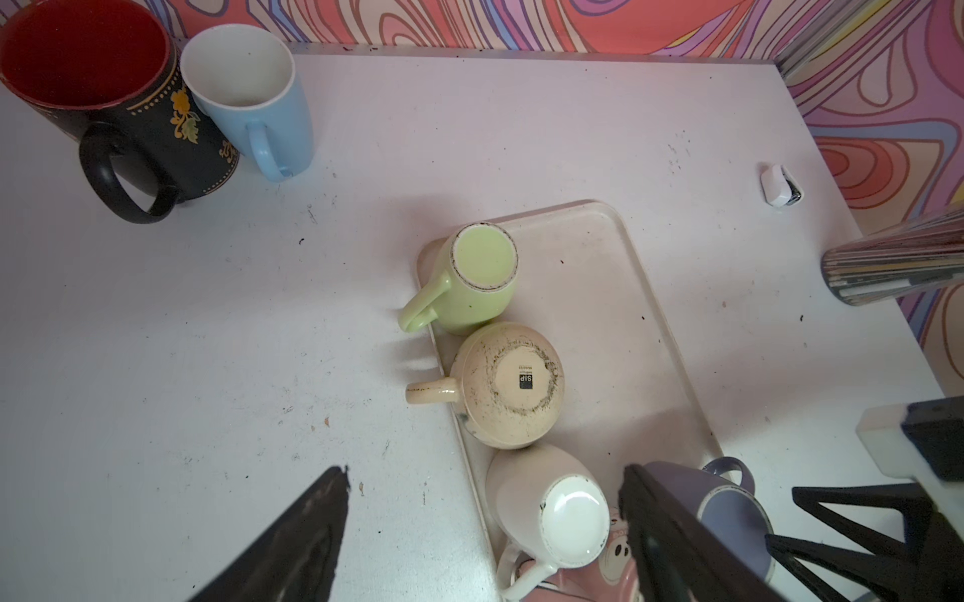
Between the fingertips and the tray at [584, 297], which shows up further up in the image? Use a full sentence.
The tray at [584, 297] is further up in the image.
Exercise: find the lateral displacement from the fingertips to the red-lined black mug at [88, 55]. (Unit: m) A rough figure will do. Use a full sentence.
The TCP must translate sideways to align with the red-lined black mug at [88, 55], by 0.33 metres to the left.
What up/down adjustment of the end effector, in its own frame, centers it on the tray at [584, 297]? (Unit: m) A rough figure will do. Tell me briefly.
It's 0.09 metres down in the gripper's frame.
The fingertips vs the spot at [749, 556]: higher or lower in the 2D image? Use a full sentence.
The fingertips are higher in the 2D image.
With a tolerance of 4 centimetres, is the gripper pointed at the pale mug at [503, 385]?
no
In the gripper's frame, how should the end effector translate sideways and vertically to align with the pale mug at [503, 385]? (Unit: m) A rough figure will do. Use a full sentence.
It's 0.02 metres to the right and 0.09 metres down in the gripper's frame.
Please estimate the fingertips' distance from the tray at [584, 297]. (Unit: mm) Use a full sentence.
Measured at the fingertips, my distance to the tray at [584, 297] is 328 millimetres.
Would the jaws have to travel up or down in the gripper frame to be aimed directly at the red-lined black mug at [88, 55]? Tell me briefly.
It's up.
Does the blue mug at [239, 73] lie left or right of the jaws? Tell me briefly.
The blue mug at [239, 73] lies to the gripper's left.
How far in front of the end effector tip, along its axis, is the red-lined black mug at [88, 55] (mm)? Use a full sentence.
Along the tool axis, the red-lined black mug at [88, 55] sits beyond the tool tip by 277 millimetres.
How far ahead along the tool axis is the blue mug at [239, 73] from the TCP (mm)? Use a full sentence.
Along the gripper's pointing direction, the blue mug at [239, 73] lies ahead of the fingertips by 303 millimetres.
